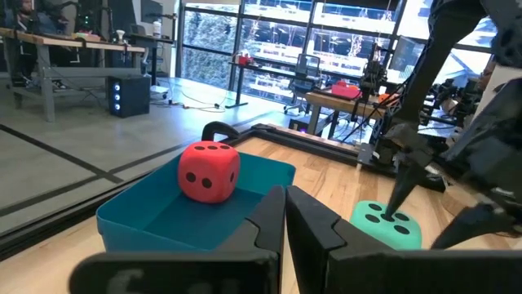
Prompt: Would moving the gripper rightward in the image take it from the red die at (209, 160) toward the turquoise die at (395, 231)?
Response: yes

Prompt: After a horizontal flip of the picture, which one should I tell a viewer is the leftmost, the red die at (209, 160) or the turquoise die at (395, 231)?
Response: the turquoise die

